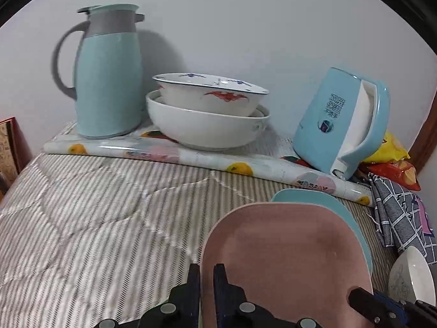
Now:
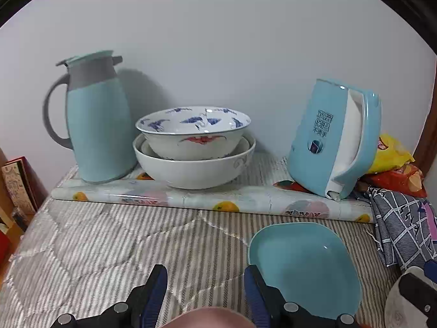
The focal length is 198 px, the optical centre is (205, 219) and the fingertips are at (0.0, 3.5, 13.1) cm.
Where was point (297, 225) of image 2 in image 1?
[311, 192]
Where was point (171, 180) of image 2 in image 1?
[187, 134]
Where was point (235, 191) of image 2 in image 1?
[248, 156]
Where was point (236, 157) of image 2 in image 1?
[257, 119]
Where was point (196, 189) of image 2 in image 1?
[210, 148]
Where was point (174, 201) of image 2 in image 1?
[186, 156]
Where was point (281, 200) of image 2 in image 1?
[292, 169]
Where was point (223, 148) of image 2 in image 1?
[244, 109]
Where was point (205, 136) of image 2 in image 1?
[231, 93]
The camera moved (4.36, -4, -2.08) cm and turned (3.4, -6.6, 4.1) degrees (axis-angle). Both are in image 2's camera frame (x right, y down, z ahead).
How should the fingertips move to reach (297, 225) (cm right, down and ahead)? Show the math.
Same point in image 1: (311, 192)
Lens distortion: too large to triangulate
Depth by eye ≈ 24.2 cm
Right of the camera ≈ 12.2 cm
Down from the camera ≈ 0.7 cm
From the fingertips = (right, down, depth) - fingertips = (12.2, 0.7, 24.2) - (0.0, 3.5, 13.1) = (12.2, -2.8, 11.1) cm
Would closing now pinch that exact spot? no
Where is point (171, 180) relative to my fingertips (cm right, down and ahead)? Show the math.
Same point in image 1: (187, 134)
Lens distortion: small
With the camera's turn undone = (187, 134) rotated by (-3.4, 6.6, -4.1) degrees = (205, 149)
Disparity in x = 205 - 171 = 34 px
Pixels from centre = 205 - 205 = 0 px
Depth = (focal length × move right - pixels from centre × move ahead) / disparity = (198 × 4.36 - 0 × (-2.08)) / 34 = (863.28 - 0) / 34 = 863.28 / 34 = 25.4 cm
Right of the camera ≈ -4.5 cm
Down from the camera ≈ -5.2 cm
From the fingertips = (right, down, depth) - fingertips = (-4.5, -5.2, 25.4) - (0.0, 3.5, 13.1) = (-4.5, -8.7, 12.3) cm
Would closing now pinch that exact spot? no
